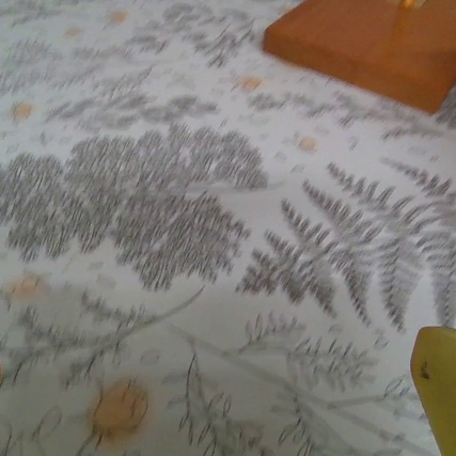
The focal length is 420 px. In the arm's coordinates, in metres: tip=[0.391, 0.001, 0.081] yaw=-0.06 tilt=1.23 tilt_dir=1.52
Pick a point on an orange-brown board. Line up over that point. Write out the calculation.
Orange-brown board: at (407, 54)
Going straight down, the gripper lands at: (209, 433)
Gap right in the picture ~ 0.129 m
Gap up in the picture ~ 0.205 m
Picture right, in the arm's axes = (cos(yaw), sin(yaw)) = (cos(-0.06), sin(-0.06)) = (0.998, -0.060)
Picture up, in the arm's axes = (-sin(yaw), cos(yaw)) = (0.060, 0.998)
Move = gap right * picture right + gap up * picture up = 0.129 * (0.998, -0.060) + 0.205 * (0.060, 0.998) = (0.141, 0.197) m
New position = tip + move = (0.391, 0.001) + (0.141, 0.197) = (0.532, 0.198) m
Length of the move = sqrt(0.141**2 + 0.197**2) = 0.242 m
Already lined up (within 0.02 m)? 0.242 >= 0.02, so no
